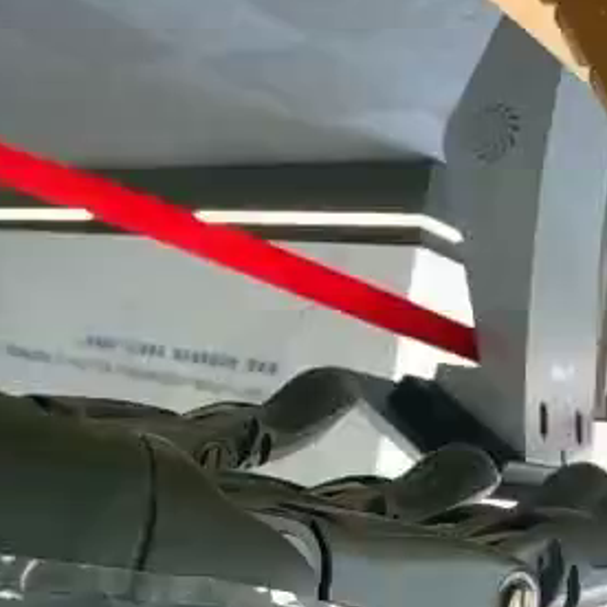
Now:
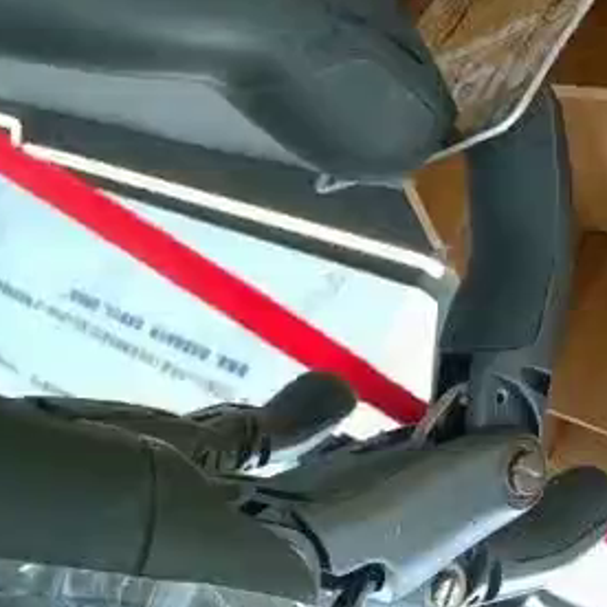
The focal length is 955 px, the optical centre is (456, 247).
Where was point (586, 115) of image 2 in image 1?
out of view
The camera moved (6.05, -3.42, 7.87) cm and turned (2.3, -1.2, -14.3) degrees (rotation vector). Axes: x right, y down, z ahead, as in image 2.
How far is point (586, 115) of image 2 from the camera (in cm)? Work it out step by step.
Match in image 1: out of view, so can't triangulate
Estimated depth ≈ 24.8 cm
